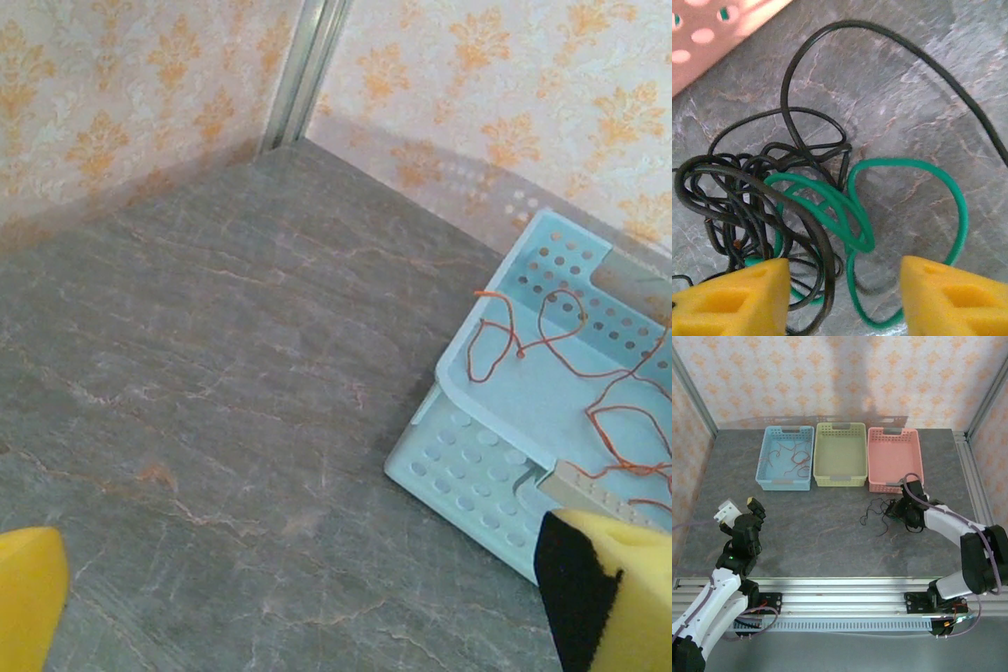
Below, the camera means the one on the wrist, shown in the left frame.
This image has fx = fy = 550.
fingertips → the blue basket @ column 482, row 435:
18.3 cm
